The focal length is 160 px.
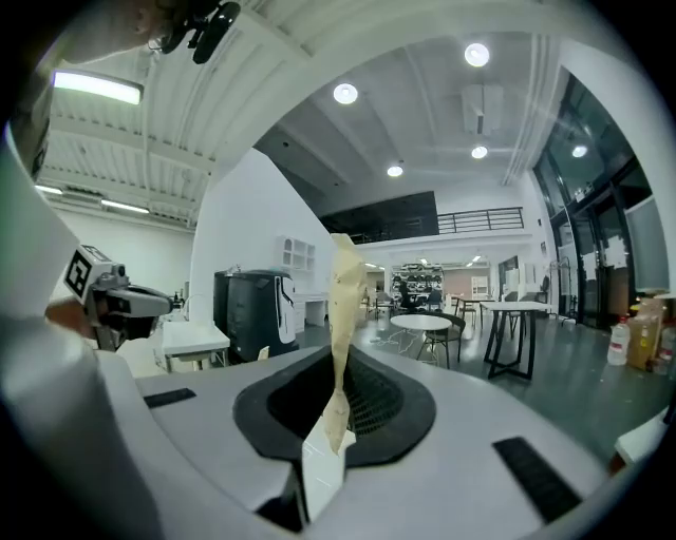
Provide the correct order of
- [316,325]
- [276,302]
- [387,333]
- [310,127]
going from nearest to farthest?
[276,302], [387,333], [316,325], [310,127]

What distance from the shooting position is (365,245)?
22.135 feet

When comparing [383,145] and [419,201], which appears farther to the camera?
[419,201]

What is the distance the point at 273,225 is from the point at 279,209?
429 millimetres

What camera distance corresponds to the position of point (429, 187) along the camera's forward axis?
5.57m

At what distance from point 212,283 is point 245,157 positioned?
266.2 cm

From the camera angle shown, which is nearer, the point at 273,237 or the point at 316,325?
the point at 273,237

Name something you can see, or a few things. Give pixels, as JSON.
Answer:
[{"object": "beige toothbrush", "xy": [343, 306]}]

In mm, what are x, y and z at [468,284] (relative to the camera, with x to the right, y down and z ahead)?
(7494, 956, 7876)

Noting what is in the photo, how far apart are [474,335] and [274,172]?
549.1 cm

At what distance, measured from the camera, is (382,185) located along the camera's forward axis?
6595 millimetres

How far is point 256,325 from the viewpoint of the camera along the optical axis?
55.88 inches

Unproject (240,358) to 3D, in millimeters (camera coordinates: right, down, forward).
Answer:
(-1043, 935, 1355)

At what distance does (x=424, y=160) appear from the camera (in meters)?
5.29

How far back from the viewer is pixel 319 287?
411.5 cm

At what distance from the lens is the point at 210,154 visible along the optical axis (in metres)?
1.54

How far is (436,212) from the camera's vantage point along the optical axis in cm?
549.0

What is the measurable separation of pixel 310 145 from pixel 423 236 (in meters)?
5.62
